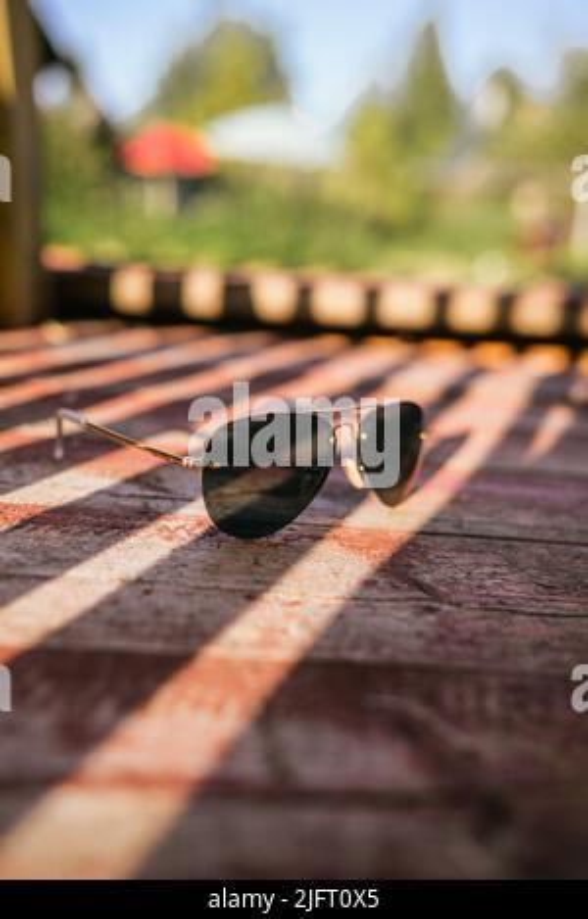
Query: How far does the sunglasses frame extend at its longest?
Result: 150 mm
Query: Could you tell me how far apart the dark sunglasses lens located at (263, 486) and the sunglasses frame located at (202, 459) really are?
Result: 27 mm
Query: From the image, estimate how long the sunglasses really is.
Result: 152 mm
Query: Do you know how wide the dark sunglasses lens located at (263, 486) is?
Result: 59 mm
